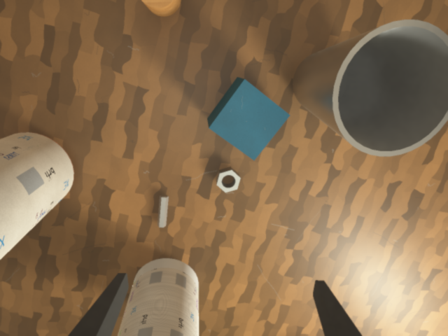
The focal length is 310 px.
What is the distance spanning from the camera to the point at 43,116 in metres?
0.253

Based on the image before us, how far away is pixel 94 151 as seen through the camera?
0.266m

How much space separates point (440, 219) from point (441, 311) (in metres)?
0.124

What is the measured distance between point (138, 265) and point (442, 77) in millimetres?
288

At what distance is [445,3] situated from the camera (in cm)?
25.1

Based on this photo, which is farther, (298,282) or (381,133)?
(298,282)

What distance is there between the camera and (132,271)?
12.11 inches

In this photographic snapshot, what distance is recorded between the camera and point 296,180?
290 millimetres

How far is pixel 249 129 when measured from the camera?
0.745 feet

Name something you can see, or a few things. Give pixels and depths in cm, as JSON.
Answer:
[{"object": "cup", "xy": [380, 87], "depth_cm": 22.1}, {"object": "nut", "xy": [229, 185], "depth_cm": 28.1}, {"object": "block", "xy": [246, 118], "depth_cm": 22.4}]

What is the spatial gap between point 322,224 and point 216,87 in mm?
171

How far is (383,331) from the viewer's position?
14.21 inches

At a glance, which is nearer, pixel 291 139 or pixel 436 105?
pixel 436 105

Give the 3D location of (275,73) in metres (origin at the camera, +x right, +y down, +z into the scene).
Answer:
(0.043, -0.080, 0.258)

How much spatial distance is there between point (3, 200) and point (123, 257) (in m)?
0.147

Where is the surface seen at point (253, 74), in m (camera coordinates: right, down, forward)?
(0.024, -0.078, 0.257)

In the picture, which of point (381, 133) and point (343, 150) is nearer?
point (381, 133)

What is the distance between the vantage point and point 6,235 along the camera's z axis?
172 mm
